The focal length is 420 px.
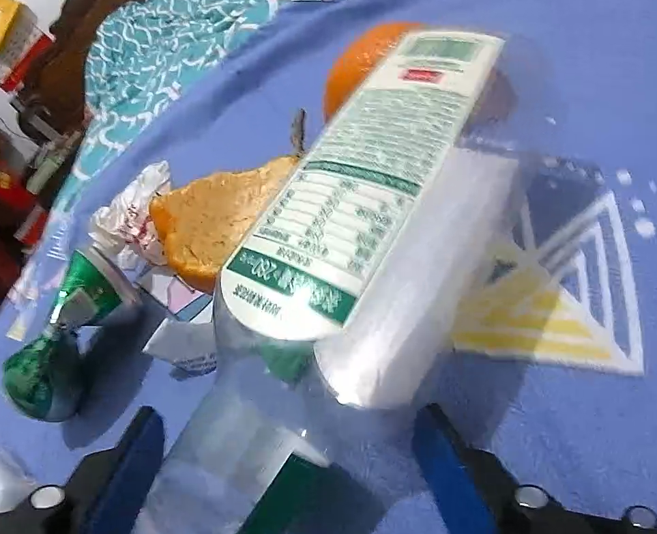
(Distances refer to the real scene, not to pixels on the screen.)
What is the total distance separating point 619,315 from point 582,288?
0.64 inches

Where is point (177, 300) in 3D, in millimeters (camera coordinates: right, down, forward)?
(-89, 19, 238)

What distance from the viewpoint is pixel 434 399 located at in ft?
0.416

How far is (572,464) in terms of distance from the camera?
9.3 centimetres

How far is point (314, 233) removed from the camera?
10.0cm

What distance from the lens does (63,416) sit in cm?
20.6

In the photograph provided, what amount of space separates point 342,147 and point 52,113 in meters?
2.321

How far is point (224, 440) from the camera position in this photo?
0.096 meters

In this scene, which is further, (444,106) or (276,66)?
(276,66)

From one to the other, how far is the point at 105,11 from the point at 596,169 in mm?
2274

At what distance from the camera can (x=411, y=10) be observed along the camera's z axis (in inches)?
12.51

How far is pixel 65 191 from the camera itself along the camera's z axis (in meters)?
0.681

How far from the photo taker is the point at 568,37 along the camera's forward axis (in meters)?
0.195

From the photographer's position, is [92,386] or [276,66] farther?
[276,66]

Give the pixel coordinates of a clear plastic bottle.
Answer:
(357, 199)

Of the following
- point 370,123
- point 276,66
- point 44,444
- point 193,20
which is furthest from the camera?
point 193,20

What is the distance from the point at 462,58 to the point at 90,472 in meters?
0.147

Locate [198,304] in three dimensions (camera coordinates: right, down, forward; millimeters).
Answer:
(-71, 20, 224)
